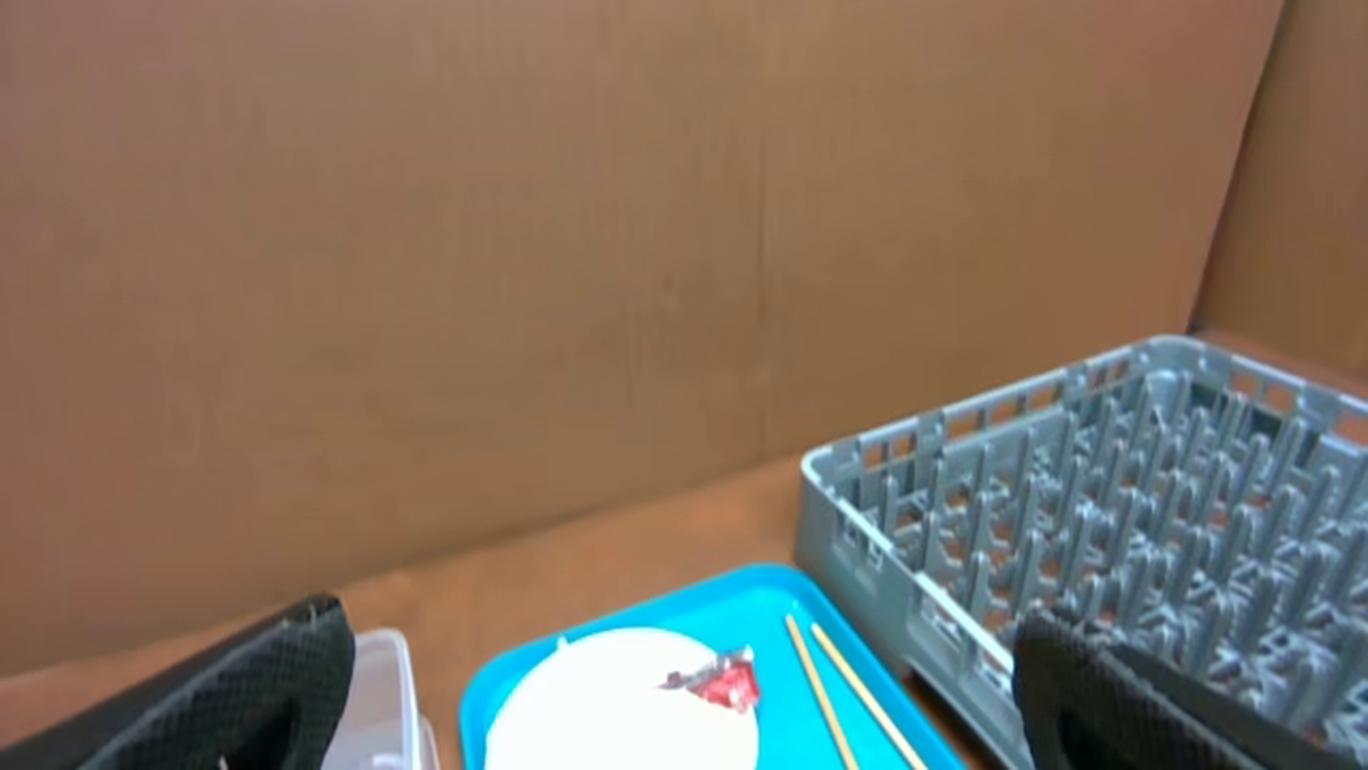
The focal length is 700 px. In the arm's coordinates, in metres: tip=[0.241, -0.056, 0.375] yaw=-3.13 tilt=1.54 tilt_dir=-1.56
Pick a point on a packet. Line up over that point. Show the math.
Packet: at (717, 683)
Going straight down, the gripper lands: below the picture
Gap right in the picture ≈ 0.000 m
Gap up in the picture ≈ 0.269 m
Picture right, in the arm's axes = (cos(yaw), sin(yaw)) = (cos(-3.13), sin(-3.13)) = (-1.000, -0.012)
Picture up, in the arm's axes = (-sin(yaw), cos(yaw)) = (0.012, -1.000)
Move = gap right × picture right + gap up × picture up = 0.000 × (-1.000, -0.012) + 0.269 × (0.012, -1.000) = (0.003, -0.269) m
Target = tip + move = (0.241, -0.056) + (0.003, -0.269) = (0.244, -0.325) m
Length of the move = √(0.003² + (-0.269)²) = 0.269 m
Lined up before moving (within 0.02 m)? 0.269 ≥ 0.02, so no
